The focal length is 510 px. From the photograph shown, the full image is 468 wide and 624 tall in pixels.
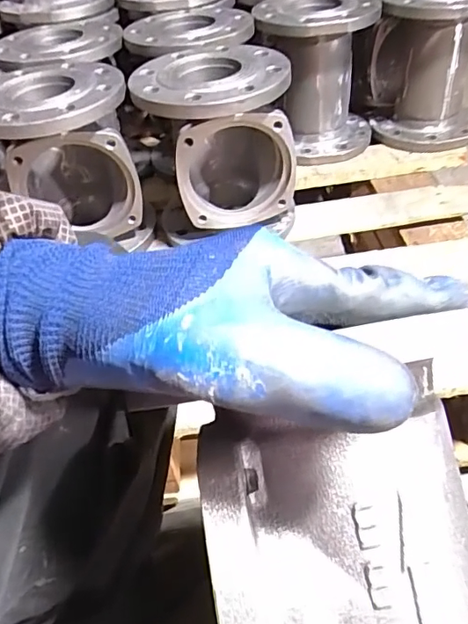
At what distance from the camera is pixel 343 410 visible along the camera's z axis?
15.5 centimetres

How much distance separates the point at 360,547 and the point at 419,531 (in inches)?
0.98

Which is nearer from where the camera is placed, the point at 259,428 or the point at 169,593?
the point at 259,428

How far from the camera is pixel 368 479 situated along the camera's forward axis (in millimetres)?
207

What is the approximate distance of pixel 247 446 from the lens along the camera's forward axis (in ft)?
0.747

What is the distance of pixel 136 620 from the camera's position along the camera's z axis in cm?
52.5

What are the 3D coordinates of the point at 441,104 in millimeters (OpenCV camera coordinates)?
(335, -336, 810)

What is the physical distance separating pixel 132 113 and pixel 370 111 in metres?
0.491

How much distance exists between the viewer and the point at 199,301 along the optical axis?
0.548ft

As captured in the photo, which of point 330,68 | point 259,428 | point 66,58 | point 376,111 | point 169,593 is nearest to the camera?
point 259,428

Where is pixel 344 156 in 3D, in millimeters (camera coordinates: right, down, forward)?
(184, -259, 843)

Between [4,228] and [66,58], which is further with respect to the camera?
[66,58]

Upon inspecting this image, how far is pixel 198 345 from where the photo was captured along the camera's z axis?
158 mm

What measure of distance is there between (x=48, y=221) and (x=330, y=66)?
701mm

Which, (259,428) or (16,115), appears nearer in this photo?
(259,428)

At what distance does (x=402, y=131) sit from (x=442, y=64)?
11.7cm

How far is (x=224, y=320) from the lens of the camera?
0.164 meters

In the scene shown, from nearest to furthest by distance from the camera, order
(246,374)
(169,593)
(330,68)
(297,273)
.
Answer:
1. (246,374)
2. (297,273)
3. (169,593)
4. (330,68)

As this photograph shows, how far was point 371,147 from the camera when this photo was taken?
2.815ft

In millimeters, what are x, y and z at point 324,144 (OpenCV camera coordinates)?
(153, -283, 855)

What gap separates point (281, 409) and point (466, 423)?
0.526 metres

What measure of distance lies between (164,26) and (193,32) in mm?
65

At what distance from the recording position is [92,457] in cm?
27.6
